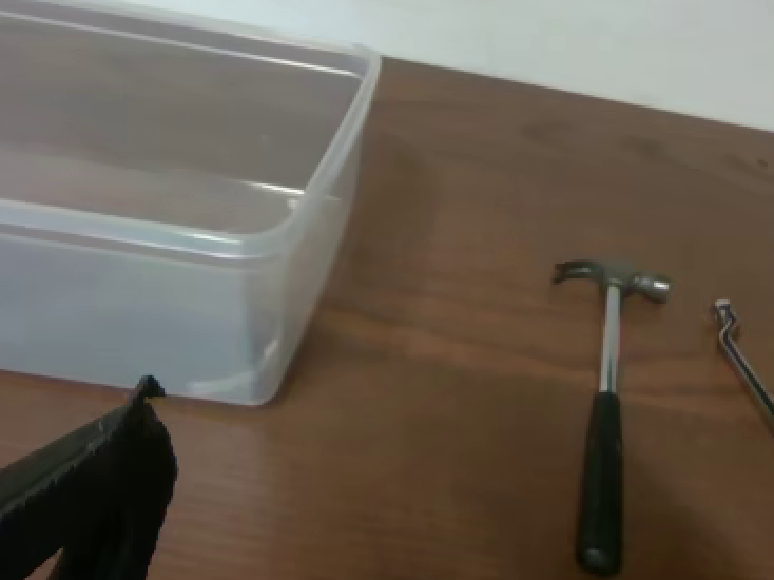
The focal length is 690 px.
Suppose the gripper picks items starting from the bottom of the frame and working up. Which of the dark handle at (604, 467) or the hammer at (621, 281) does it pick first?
the dark handle
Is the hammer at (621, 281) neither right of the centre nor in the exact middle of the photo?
no
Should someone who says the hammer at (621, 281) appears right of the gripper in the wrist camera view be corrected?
no
